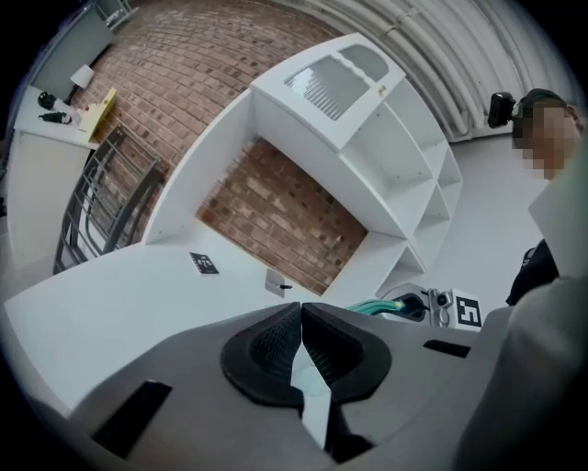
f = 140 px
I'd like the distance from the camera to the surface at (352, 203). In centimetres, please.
roughly 53.5 cm
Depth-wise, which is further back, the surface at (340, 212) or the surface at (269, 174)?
the surface at (340, 212)
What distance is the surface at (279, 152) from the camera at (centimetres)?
roughly 57.8 cm
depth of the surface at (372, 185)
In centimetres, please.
roughly 63.8 cm
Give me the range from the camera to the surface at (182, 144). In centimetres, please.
roughly 46.9 cm
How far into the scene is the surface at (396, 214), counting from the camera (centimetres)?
roughly 53.8 cm
